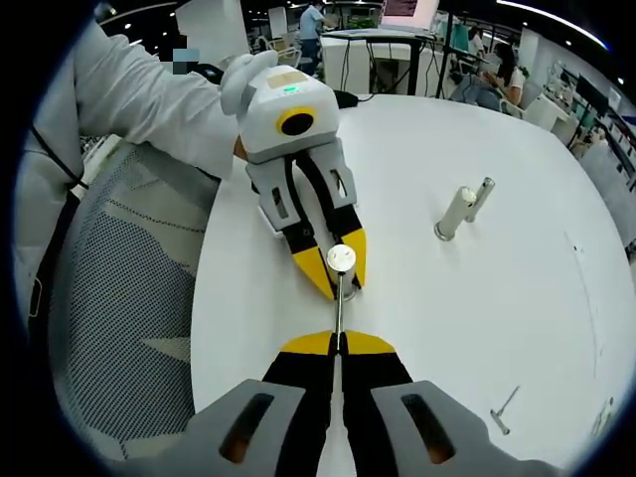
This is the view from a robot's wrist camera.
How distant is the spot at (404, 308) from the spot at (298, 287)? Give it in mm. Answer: ~99 millimeters
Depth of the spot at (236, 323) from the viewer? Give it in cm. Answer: ~17.6 centimeters
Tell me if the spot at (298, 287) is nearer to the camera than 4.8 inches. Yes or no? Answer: no
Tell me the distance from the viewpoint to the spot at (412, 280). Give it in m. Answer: ~0.187 meters
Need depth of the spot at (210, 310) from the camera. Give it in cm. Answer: ~18.3 centimeters
